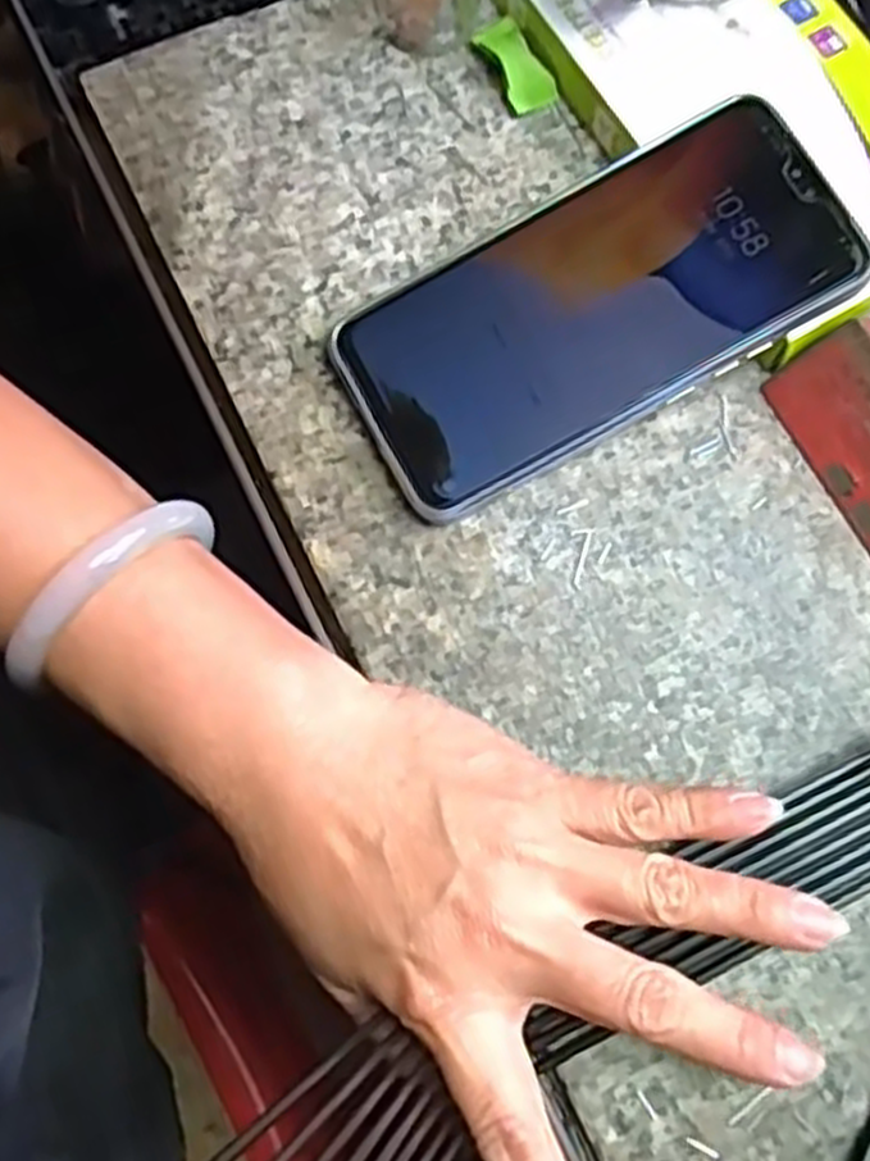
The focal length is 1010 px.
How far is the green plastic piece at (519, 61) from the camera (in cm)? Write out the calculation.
Edges: (490, 24), (542, 110)
Real size ≈ 3.5 cm
Size in the image = √((542 − 490)² + (110 − 24)²) = 100 px
Distance = focal length × real size / size in the image = 1010 × 3.5 / 100 = 35.4 cm
